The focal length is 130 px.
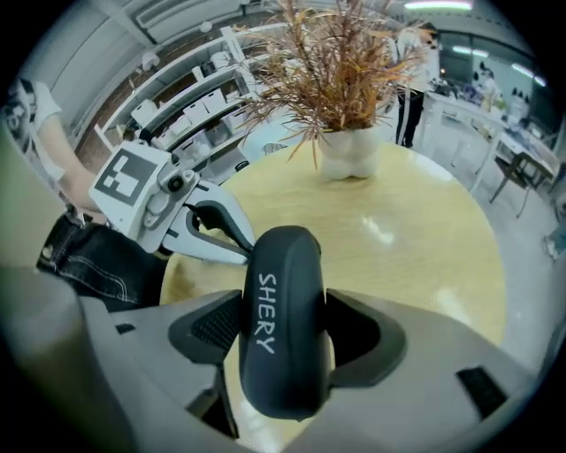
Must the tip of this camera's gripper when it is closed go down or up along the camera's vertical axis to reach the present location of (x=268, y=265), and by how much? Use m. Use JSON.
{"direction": "up", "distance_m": 0.020}

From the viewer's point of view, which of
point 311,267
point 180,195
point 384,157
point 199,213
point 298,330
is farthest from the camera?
point 384,157

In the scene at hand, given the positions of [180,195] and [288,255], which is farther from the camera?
[180,195]

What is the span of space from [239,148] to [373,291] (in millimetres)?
1263

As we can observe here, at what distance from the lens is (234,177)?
0.37m

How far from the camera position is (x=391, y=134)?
1552 mm

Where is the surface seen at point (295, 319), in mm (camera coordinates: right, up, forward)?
(9, -67, 80)

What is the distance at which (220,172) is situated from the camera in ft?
6.30

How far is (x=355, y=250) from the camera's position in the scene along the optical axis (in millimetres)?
137

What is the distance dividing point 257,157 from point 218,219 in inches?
34.39

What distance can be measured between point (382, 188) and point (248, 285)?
217 millimetres

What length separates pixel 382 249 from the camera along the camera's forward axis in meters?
0.12

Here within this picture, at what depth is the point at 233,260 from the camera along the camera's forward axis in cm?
13.4

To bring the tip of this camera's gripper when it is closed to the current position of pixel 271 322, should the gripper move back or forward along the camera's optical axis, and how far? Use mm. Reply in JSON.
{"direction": "back", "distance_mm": 28}

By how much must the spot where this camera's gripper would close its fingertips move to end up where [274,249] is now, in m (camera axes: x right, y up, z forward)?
(0.000, 0.031, 0.000)

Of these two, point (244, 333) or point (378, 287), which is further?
point (378, 287)

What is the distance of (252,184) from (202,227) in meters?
0.15

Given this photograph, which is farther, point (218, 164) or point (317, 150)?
point (218, 164)

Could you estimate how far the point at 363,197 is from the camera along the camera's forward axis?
17.4 cm

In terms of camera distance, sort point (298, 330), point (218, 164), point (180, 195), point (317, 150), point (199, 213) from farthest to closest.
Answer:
1. point (218, 164)
2. point (317, 150)
3. point (199, 213)
4. point (180, 195)
5. point (298, 330)

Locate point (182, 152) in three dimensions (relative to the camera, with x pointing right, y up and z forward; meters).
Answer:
(-1.207, 0.854, 1.266)

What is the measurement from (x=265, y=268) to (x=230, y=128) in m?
2.02

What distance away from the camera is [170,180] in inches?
4.14

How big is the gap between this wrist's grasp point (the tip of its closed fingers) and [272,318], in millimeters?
30

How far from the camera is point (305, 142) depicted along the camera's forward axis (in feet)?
1.16

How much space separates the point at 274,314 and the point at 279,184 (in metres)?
0.23

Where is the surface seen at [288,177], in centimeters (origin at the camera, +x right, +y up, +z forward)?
(1.2, 9.6, 26.9)
